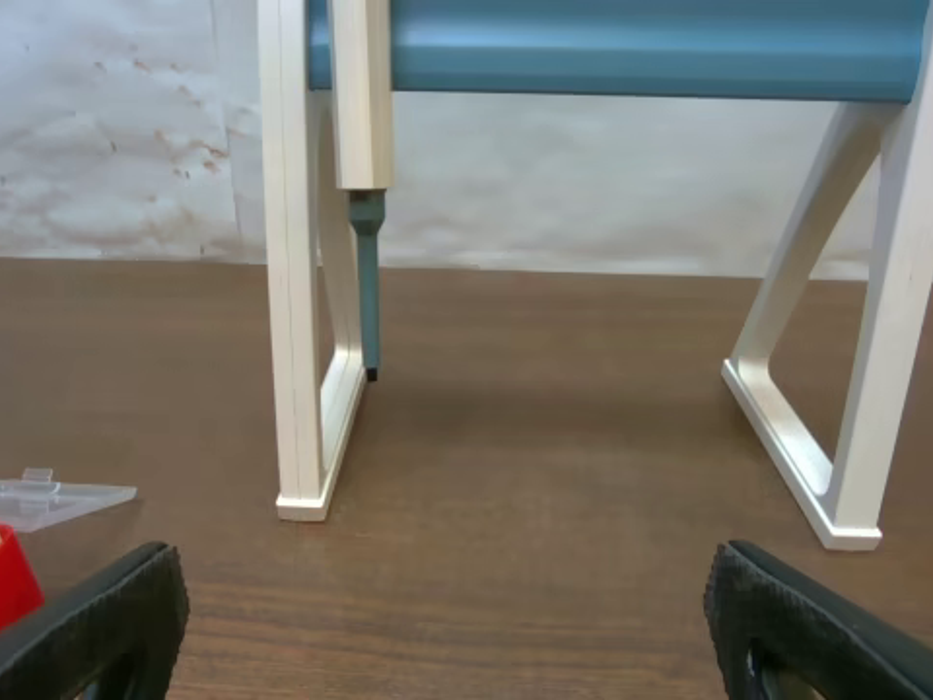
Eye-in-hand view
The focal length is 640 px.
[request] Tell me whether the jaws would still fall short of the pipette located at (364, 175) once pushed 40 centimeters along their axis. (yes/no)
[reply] No
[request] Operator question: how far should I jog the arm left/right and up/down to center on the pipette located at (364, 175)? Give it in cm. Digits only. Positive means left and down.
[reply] [4, -2]
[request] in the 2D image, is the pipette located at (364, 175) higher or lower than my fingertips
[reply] Higher
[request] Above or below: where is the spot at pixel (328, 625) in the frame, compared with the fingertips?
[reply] Below
